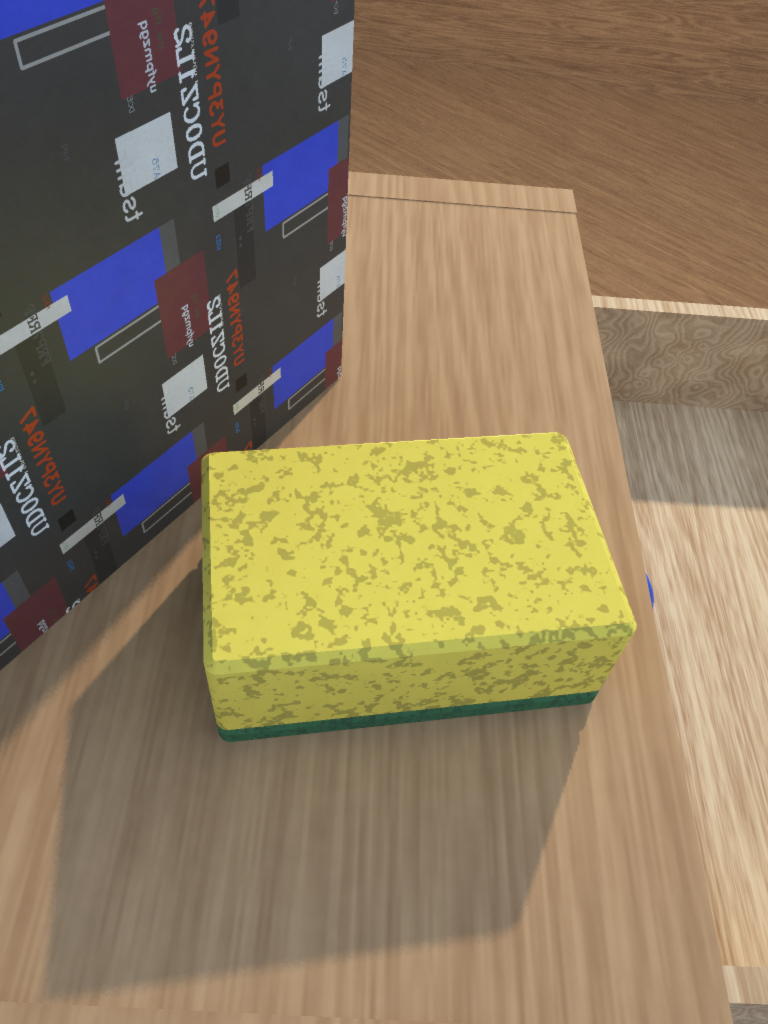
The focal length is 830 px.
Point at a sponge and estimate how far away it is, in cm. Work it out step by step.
Position in the image: (403, 584)
Edge pixels: (203, 599), (610, 555)
Apparent size = sqrt((610 - 203)^2 + (599 - 555)^2) = 409 px
Real size ≈ 9.3 cm
Depth = focal length * real size / apparent size = 830 * 9.3 / 409 = 18.9 cm
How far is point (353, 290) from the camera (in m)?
0.308
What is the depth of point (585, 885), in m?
0.184
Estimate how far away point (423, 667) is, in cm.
18.1
